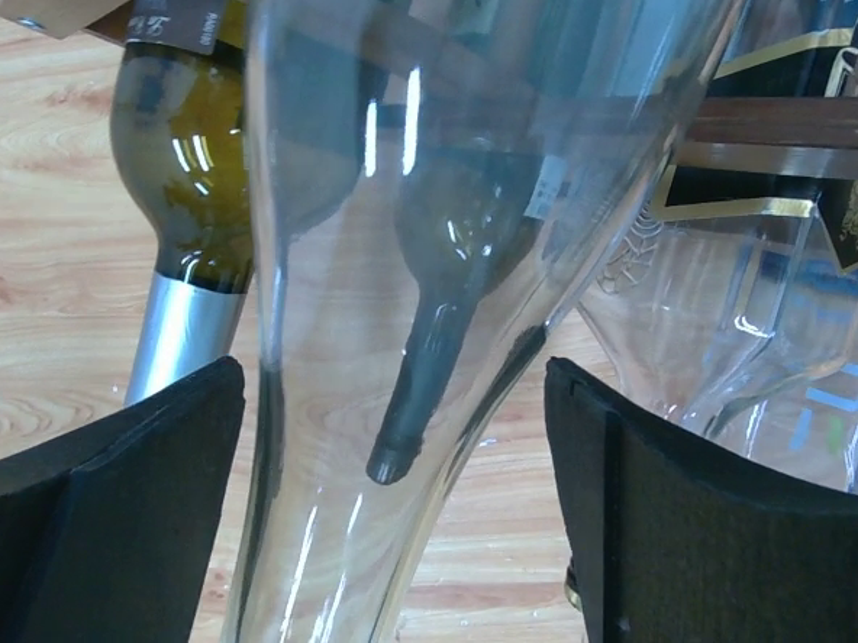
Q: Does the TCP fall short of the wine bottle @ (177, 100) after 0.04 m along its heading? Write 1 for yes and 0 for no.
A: 1
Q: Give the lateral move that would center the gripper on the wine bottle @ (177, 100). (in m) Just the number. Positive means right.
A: -0.059
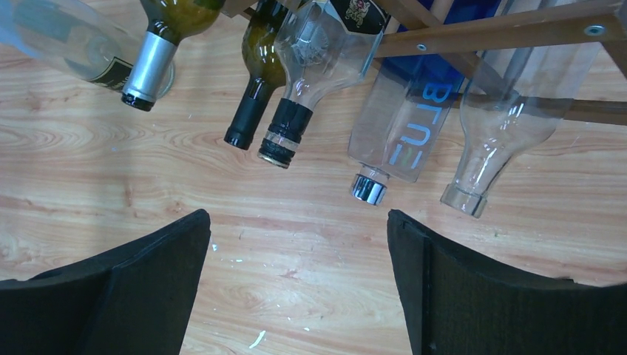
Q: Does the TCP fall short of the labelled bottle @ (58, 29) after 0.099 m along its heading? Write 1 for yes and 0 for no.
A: 1
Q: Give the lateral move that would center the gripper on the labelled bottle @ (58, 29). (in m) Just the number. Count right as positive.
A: -0.249
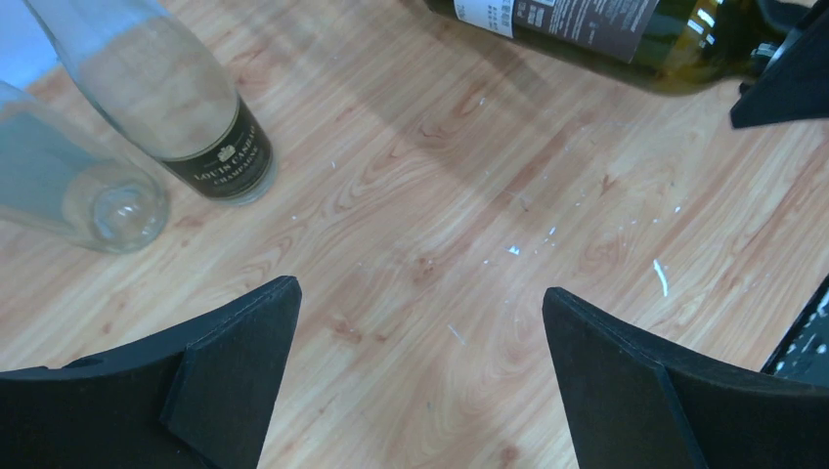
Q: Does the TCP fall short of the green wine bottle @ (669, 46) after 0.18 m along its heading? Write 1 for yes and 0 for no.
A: 0
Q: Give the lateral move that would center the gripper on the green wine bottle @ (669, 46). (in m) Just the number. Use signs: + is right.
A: 0.132
